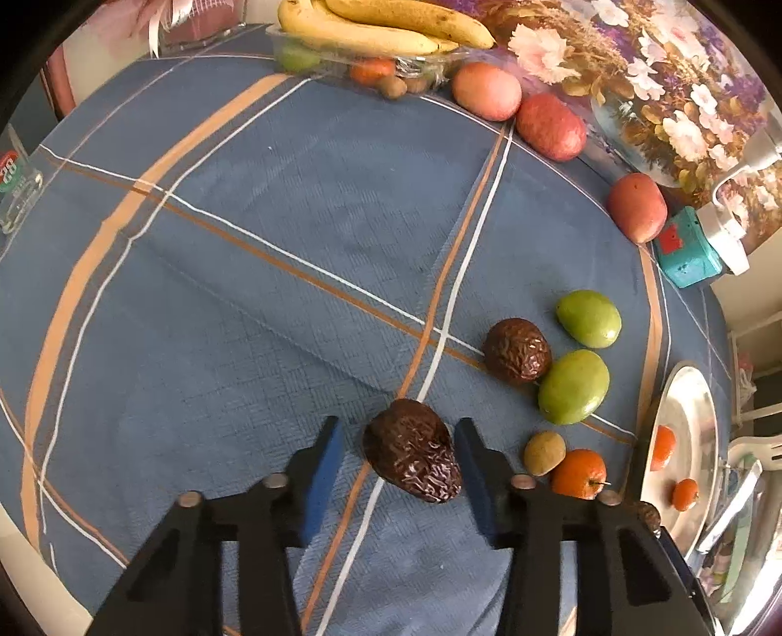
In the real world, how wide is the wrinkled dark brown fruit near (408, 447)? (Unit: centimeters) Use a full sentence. In reality, the wrinkled dark brown fruit near (408, 447) is 3.3 cm wide.
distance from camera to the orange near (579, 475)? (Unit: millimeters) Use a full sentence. From the viewpoint of this photo, the orange near (579, 475) is 135 mm away.
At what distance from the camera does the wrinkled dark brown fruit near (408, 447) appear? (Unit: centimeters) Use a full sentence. The distance between the lens and the wrinkled dark brown fruit near (408, 447) is 11.3 cm.
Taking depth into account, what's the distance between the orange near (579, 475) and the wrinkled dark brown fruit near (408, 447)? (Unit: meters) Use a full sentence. The wrinkled dark brown fruit near (408, 447) lies at a distance from the orange near (579, 475) of about 0.107 m.
